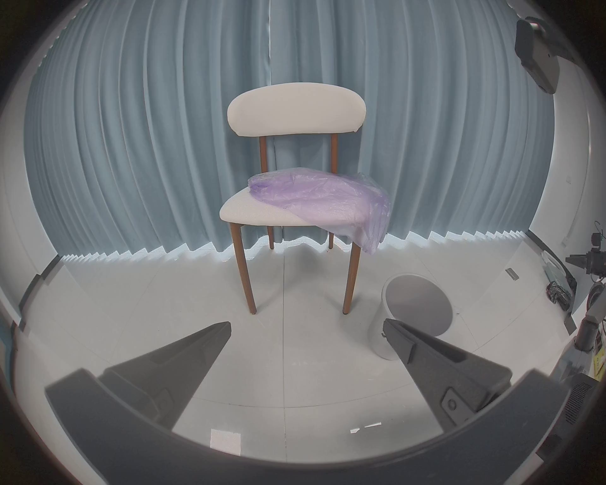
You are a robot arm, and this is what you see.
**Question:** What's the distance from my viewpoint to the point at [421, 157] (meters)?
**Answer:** Around 0.667 m.

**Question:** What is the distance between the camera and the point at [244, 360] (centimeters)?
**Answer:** It's about 47.0 cm away.

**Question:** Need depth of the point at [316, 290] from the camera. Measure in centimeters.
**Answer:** Its depth is about 71.9 cm.

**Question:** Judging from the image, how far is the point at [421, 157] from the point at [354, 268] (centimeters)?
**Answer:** The distance is about 71.4 cm.

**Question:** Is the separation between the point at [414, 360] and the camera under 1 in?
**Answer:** no

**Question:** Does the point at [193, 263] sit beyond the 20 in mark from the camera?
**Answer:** yes

